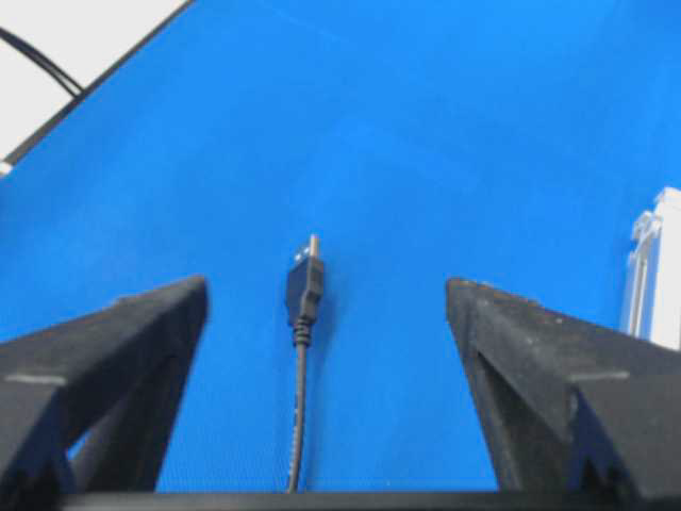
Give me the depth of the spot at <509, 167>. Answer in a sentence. The z-distance from the camera to the spot at <509, 167> is 34.0 cm.
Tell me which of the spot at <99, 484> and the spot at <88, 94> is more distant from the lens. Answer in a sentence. In terms of distance to the camera, between the spot at <99, 484> and the spot at <88, 94> the larger belongs to the spot at <88, 94>.
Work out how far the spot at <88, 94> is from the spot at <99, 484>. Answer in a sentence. The distance separating the spot at <88, 94> and the spot at <99, 484> is roughly 25.5 cm.
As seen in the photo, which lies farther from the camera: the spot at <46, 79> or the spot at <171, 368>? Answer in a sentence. Out of the spot at <46, 79> and the spot at <171, 368>, the one further from the camera is the spot at <46, 79>.
